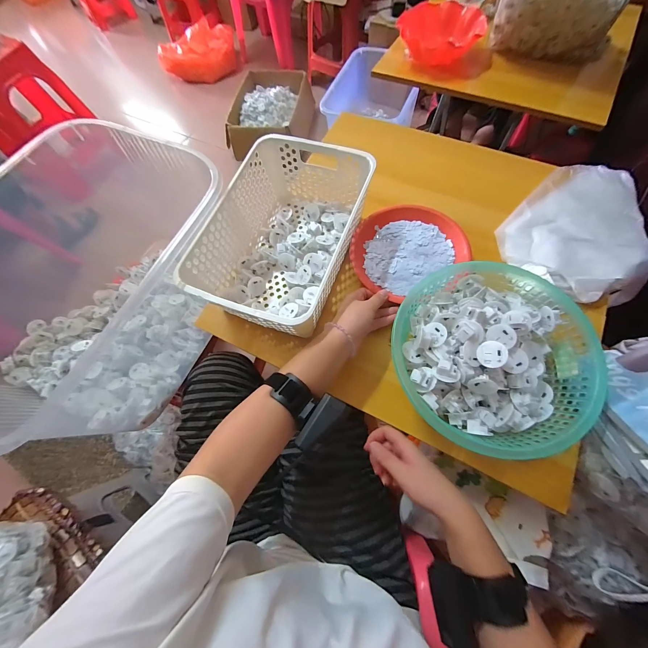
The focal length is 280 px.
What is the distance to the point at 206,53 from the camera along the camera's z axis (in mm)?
1714

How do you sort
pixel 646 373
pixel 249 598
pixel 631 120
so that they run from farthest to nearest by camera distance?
pixel 631 120
pixel 646 373
pixel 249 598

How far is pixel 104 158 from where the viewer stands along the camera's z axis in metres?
1.244

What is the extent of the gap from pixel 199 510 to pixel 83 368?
0.400 m

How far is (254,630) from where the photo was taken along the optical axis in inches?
7.97

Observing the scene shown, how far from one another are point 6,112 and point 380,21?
166.4cm

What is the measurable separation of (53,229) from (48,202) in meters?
0.117

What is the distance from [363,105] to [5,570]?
1.949 m

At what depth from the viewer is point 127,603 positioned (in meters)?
0.171

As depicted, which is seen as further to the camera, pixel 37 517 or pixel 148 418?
pixel 37 517

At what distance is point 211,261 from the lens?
0.440m

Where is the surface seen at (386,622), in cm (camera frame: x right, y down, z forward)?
(5.6, 26.9, 25.3)

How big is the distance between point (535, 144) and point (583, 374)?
1.371 meters

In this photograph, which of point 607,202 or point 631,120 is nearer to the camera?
point 607,202

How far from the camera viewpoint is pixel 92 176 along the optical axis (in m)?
1.251

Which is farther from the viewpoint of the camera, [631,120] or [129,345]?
[631,120]

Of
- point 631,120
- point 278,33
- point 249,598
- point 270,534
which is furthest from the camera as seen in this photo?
point 278,33

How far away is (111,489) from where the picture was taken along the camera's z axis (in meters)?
0.717

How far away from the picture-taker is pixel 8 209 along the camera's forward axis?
1105 millimetres

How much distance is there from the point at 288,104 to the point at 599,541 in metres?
1.858

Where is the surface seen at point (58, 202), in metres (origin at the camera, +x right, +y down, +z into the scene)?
(-1.140, -0.521, 1.205)

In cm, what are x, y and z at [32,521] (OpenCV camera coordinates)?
(-55.1, 37.4, 53.1)

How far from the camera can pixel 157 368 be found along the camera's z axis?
536 mm
